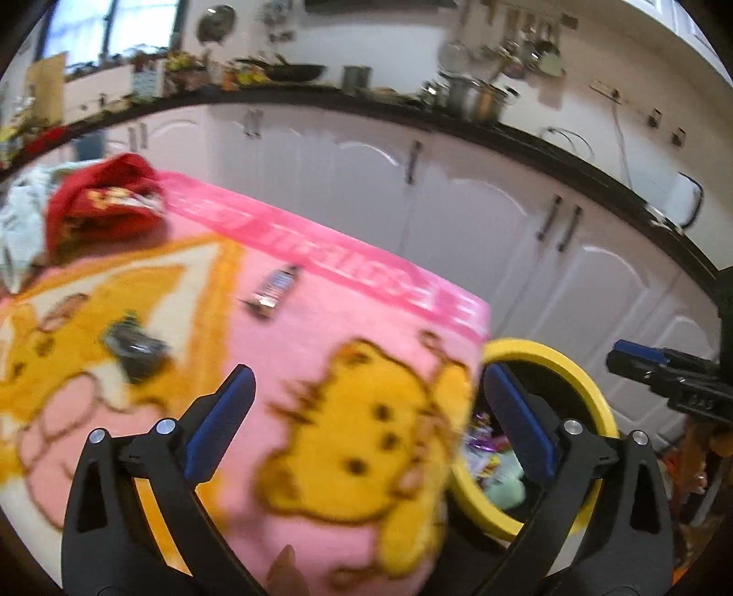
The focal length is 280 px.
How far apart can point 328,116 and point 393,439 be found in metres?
0.931

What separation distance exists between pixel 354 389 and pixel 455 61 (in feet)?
4.357

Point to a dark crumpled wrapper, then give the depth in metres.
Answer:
[133, 348], 0.163 metres

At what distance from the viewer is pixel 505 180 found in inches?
23.80

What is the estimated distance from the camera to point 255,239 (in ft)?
1.132

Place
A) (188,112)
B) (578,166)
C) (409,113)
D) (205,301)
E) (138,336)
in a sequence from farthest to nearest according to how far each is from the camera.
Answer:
(188,112)
(578,166)
(409,113)
(205,301)
(138,336)

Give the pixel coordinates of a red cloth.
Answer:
[98,211]

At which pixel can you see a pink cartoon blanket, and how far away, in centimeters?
(320, 366), 21.9 centimeters

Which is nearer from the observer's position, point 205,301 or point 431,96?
point 205,301

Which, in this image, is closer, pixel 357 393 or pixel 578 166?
pixel 357 393

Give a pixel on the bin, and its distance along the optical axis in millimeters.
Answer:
(591,394), 289 millimeters

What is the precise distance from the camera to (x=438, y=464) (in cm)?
16.7

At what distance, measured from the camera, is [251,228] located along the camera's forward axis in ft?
1.194

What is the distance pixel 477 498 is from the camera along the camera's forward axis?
18.4cm

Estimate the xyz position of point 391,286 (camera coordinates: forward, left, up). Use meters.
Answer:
(0.317, -0.027, 0.006)

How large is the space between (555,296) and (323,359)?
70.5cm

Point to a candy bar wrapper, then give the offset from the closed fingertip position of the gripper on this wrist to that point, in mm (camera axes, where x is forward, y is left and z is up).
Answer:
(272, 291), offset (132, 91, 35)

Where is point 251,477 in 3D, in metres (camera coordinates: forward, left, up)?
(0.140, 0.073, -0.117)

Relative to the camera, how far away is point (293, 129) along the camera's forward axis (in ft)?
2.942

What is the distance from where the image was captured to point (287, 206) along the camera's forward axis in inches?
43.61

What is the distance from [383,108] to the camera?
67.6cm

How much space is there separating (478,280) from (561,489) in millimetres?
798
